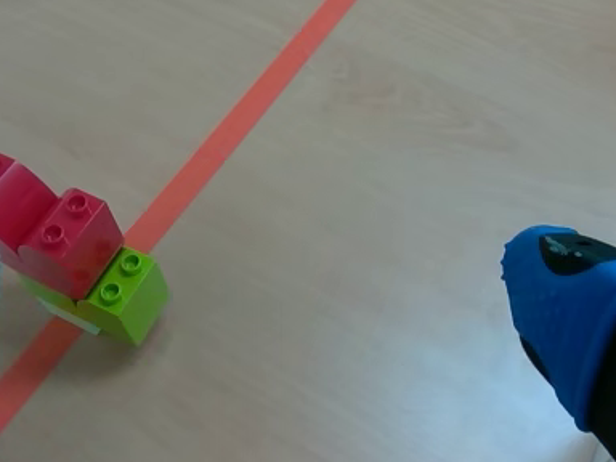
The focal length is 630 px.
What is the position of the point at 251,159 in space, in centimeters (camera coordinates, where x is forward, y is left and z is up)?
(39.9, 3.6, 4.5)

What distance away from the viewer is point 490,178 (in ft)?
1.283

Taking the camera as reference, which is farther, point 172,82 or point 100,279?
point 172,82

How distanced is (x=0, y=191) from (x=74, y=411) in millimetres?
122

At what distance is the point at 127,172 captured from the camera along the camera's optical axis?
0.394 meters

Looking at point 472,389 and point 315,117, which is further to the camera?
point 315,117

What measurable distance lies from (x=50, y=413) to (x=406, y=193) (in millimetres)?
233

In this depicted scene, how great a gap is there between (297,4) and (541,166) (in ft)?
0.720

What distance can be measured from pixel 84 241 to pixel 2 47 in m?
0.266

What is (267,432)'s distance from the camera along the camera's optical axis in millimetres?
310

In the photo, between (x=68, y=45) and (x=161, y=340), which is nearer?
(x=161, y=340)

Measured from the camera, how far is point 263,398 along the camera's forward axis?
31.9cm

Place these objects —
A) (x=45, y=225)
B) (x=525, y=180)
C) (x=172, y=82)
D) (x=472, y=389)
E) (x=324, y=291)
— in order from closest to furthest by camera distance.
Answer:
1. (x=45, y=225)
2. (x=472, y=389)
3. (x=324, y=291)
4. (x=525, y=180)
5. (x=172, y=82)

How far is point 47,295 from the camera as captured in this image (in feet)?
1.001

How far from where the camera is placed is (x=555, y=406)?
1.036 ft

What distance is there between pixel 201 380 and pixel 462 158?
0.693 ft

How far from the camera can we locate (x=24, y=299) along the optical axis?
1.143 feet

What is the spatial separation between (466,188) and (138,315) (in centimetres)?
20.8

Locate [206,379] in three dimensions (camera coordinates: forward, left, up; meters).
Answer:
(0.324, 0.053, -0.077)

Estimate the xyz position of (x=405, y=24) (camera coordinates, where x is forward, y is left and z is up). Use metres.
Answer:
(0.465, -0.072, 0.153)

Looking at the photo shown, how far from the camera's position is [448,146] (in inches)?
15.93

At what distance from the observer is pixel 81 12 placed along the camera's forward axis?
47.5cm

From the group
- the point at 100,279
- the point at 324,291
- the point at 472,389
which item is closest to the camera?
the point at 100,279
